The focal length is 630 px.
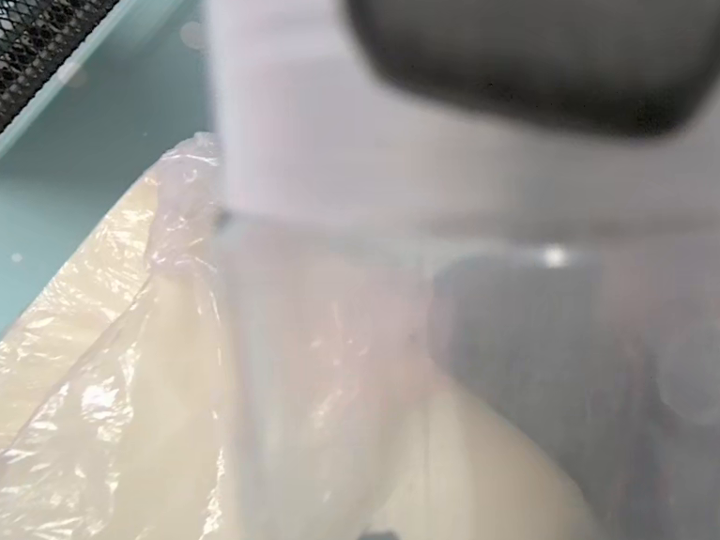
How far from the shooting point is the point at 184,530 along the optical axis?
0.633ft

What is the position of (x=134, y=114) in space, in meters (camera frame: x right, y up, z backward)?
(-0.176, 0.125, -0.604)

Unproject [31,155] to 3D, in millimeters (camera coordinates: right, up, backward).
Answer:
(-237, 86, -584)

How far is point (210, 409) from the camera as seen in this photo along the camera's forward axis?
195mm

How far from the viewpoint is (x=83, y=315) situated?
1.295 ft

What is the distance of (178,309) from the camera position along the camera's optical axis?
0.20 m

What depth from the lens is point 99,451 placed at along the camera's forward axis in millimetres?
193

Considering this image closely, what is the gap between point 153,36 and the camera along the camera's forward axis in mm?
601

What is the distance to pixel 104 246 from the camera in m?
0.39

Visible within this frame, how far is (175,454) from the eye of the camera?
19.3 centimetres

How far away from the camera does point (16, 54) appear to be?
407mm
